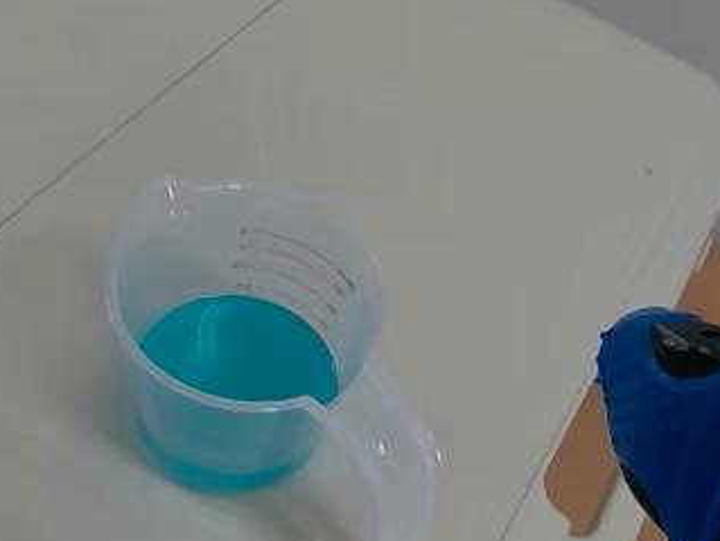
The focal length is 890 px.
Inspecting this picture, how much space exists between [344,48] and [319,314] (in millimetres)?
218

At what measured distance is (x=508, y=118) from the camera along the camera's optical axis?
1.649 ft

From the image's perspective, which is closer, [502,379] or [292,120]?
[502,379]

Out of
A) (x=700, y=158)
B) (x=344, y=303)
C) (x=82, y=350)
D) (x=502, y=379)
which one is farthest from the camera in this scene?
(x=700, y=158)

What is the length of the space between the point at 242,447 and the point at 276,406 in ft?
0.111

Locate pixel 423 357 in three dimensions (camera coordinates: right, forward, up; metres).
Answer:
(0.028, 0.393, -0.039)

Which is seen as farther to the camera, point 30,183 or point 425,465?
point 30,183

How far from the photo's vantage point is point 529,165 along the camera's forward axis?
1.581ft

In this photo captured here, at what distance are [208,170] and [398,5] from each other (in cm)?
18.5

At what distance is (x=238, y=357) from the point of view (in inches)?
13.84

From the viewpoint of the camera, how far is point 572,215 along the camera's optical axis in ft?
1.530

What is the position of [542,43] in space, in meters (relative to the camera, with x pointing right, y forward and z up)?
(0.110, 0.549, 0.137)

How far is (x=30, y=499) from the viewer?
1.043 feet

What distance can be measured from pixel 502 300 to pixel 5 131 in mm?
253

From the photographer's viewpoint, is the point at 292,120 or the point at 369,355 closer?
the point at 369,355

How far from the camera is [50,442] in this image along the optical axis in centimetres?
33.3

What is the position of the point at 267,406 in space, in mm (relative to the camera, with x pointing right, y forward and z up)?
(-29, 271, -42)

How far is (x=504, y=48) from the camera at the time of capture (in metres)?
0.541

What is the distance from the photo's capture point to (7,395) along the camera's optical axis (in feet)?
1.120

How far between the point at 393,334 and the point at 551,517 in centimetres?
10.3

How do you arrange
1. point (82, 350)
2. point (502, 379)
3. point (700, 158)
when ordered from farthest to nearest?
point (700, 158) → point (502, 379) → point (82, 350)

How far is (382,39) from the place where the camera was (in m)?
0.524

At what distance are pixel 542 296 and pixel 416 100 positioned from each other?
0.455 feet
